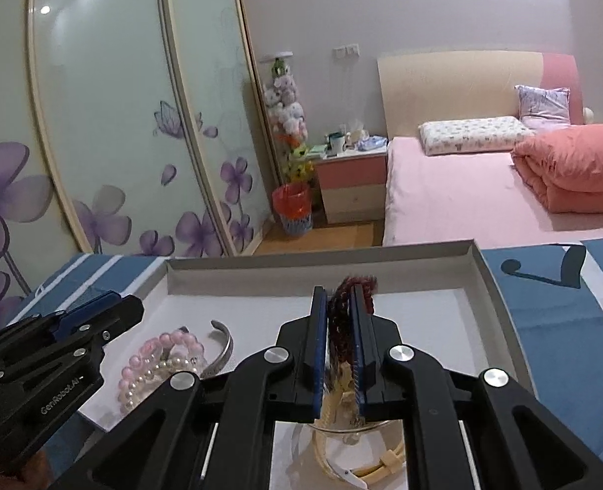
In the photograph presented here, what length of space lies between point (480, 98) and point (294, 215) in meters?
1.441

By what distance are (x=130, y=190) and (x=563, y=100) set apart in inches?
97.63

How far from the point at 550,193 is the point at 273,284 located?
1.002 metres

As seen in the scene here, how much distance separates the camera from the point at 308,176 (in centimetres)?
203.1

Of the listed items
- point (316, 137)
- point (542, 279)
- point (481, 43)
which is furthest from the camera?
point (316, 137)

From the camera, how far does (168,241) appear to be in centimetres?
130.2

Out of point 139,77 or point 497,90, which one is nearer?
point 139,77

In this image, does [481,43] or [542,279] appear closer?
[542,279]

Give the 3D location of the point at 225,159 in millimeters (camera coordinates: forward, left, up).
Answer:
(1691, 451, 488)

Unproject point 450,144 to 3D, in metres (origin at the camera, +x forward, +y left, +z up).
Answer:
(1.401, -0.774, 0.523)

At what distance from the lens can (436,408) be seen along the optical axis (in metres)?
0.056

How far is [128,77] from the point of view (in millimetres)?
1002

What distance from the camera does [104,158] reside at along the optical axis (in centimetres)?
95.0

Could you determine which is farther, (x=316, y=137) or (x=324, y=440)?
(x=316, y=137)

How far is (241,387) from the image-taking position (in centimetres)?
6.8

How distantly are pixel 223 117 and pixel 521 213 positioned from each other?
160.8 centimetres

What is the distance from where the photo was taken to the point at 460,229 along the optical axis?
2.792 feet

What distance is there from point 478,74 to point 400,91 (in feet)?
1.788

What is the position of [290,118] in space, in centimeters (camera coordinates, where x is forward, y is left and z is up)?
(188.1, 8.5, 82.5)

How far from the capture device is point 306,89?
1.938m

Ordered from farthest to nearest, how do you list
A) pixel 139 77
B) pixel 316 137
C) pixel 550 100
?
pixel 316 137, pixel 550 100, pixel 139 77

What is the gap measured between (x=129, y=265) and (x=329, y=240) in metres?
1.518

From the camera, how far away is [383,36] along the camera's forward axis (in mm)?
1600
